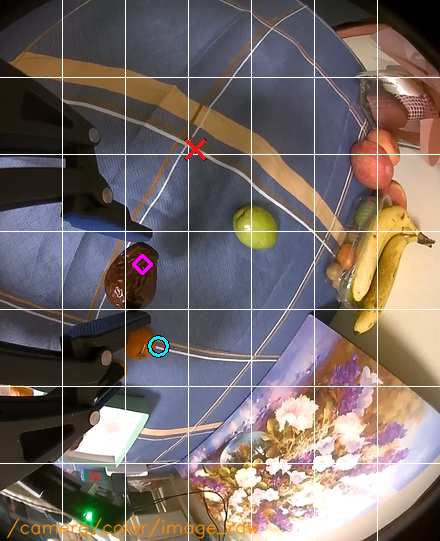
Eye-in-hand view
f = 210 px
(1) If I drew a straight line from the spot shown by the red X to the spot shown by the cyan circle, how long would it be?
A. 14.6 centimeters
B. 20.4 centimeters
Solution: B
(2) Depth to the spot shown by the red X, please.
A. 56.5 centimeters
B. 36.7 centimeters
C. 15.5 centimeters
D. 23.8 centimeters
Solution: C
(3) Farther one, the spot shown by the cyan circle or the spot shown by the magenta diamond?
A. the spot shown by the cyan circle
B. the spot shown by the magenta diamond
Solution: A
